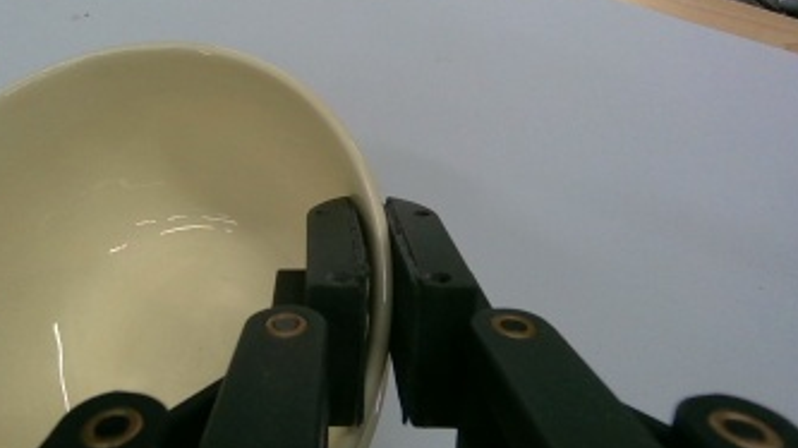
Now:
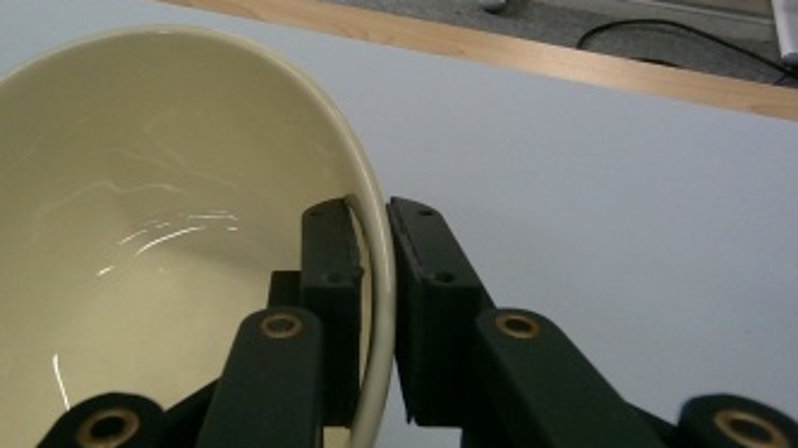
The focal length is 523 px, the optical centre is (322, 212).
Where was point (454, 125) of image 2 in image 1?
[468, 34]
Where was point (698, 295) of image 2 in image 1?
[712, 245]
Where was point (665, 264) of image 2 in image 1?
[681, 209]
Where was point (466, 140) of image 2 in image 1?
[480, 52]
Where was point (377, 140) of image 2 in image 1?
[381, 43]
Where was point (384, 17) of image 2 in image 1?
out of view
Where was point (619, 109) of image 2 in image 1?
[650, 33]
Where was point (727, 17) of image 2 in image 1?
out of view
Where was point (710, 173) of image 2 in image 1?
[738, 114]
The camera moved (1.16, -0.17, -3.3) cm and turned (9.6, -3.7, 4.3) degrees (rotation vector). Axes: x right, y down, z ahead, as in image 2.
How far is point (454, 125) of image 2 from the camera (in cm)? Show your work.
In image 1: (468, 34)
Lens distortion: small
Without the rotation = (468, 34) rotated by (-9.6, 3.7, -4.3) degrees = (488, 114)
Shift in x = 488 - 454 = 34 px
Pixels from centre = 488 - 322 = 166 px
Depth = (focal length * move right - pixels from centre * move ahead) / shift = (523 * 1.16 - 166 * (-3.3)) / 34 = (606.68 - (-547.8)) / 34 = 1154.48 / 34 = 34.0 cm
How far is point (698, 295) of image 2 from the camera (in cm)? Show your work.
In image 1: (712, 245)
Lens distortion: small
Without the rotation = (712, 245) rotated by (-9.6, 3.7, -4.3) degrees = (781, 306)
Shift in x = 781 - 698 = 83 px
Pixels from centre = 781 - 322 = 459 px
Depth = (focal length * move right - pixels from centre * move ahead) / shift = (523 * 1.16 - 459 * (-3.3)) / 83 = (606.68 - (-1514.7)) / 83 = 2121.38 / 83 = 25.6 cm
